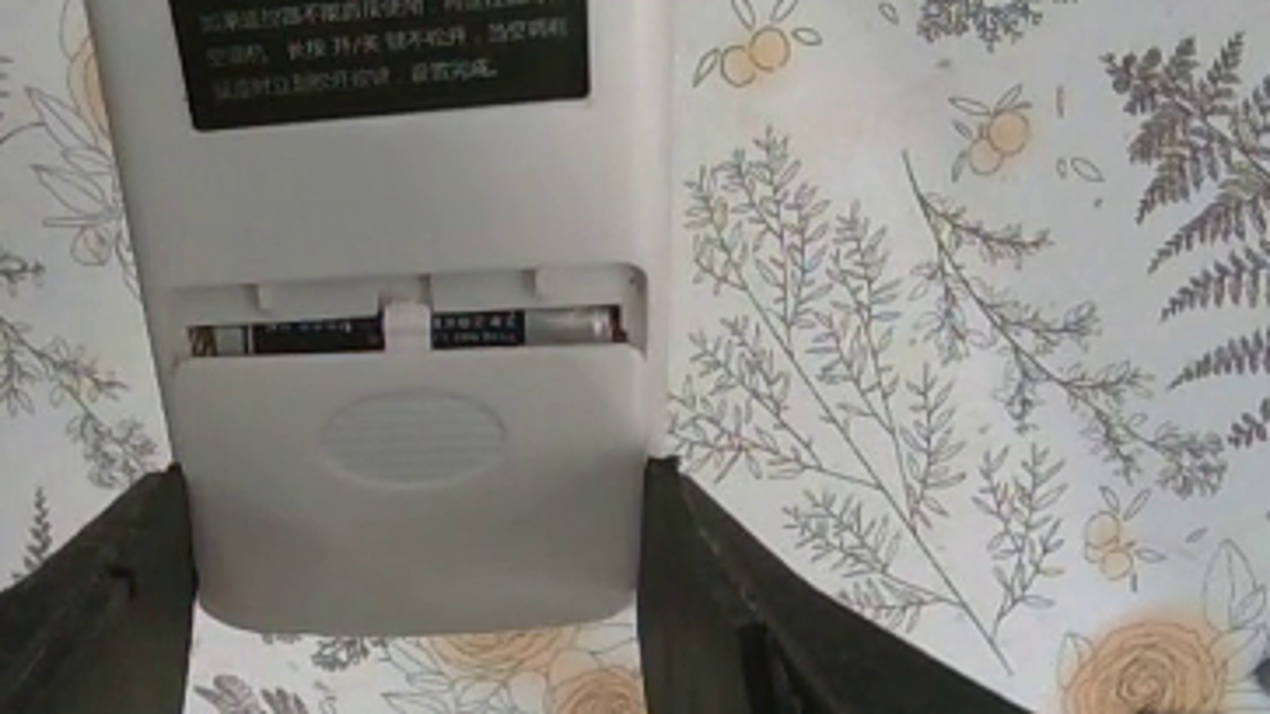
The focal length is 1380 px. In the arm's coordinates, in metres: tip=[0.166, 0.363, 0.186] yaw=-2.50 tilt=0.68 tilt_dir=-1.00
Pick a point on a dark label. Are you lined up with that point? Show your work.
Dark label: at (428, 15)
Where the gripper would land if lowered straight down: (422, 503)
Error right in the image ~ -0.001 m
Error up in the image ~ 0.051 m
Image right, in the arm's axes = (cos(yaw), sin(yaw)) = (cos(-2.50), sin(-2.50)) = (-0.801, -0.598)
Image up, in the arm's axes = (-sin(yaw), cos(yaw)) = (0.598, -0.801)
Move = error right * image right + error up * image up = -0.001 * (-0.801, -0.598) + 0.051 * (0.598, -0.801) = (0.031, -0.040) m
New position = tip + move = (0.166, 0.363) + (0.031, -0.040) = (0.197, 0.323) m
Length of the move = sqrt(0.031**2 + (-0.040)**2) = 0.051 m
Lined up (within 0.02 m)? 0.051 >= 0.02, so no
